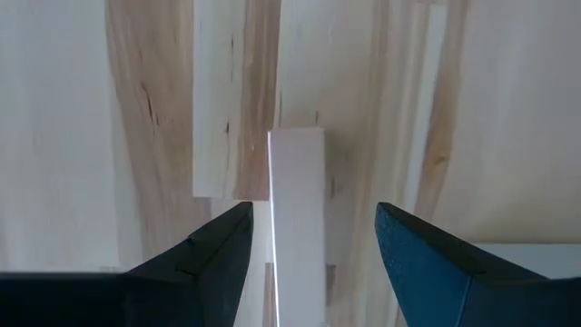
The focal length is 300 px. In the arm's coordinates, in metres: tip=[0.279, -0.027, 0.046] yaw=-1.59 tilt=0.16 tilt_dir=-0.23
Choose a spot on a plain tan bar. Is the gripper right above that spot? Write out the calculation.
Plain tan bar: pixel (298, 219)
Where the gripper would land: (306, 178)
Offset right in the picture ~ -0.006 m
Offset up in the picture ~ -0.025 m
Picture right, in the arm's axes = (cos(yaw), sin(yaw)) = (cos(-1.59), sin(-1.59)) = (-0.019, -1.000)
Picture up, in the arm's axes = (-sin(yaw), cos(yaw)) = (1.000, -0.019)
Move = offset right * picture right + offset up * picture up = -0.006 * (-0.019, -1.000) + (-0.025) * (1.000, -0.019) = (-0.025, 0.006) m
Goal = tip + move = (0.279, -0.027) + (-0.025, 0.006) = (0.254, -0.021) m
Length of the move = sqrt((-0.025)**2 + 0.006**2) = 0.026 m
Lined up (within 0.02 m)? 0.026 >= 0.02, so no
